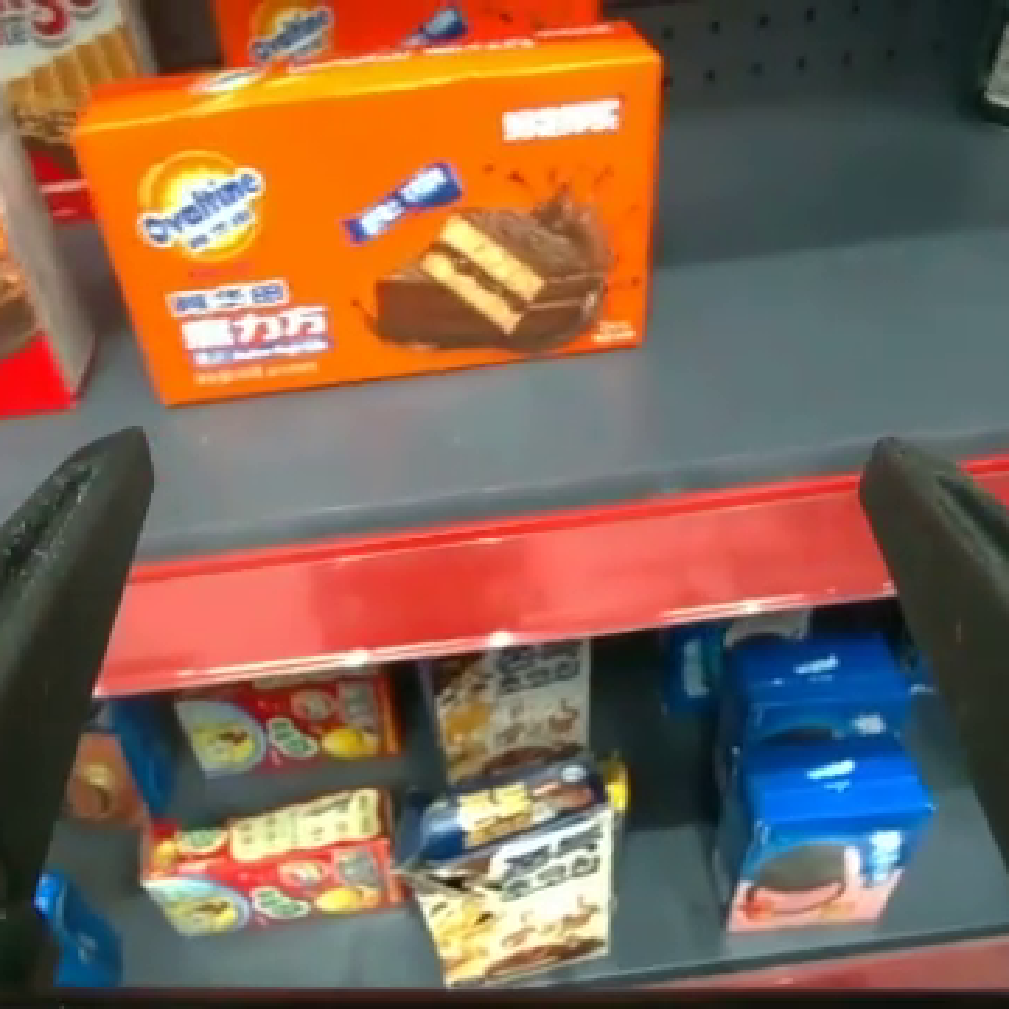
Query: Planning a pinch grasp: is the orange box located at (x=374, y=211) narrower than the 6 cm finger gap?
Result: nope
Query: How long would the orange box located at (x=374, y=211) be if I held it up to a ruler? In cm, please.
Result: 17.0
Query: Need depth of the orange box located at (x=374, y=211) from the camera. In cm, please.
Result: 28.5
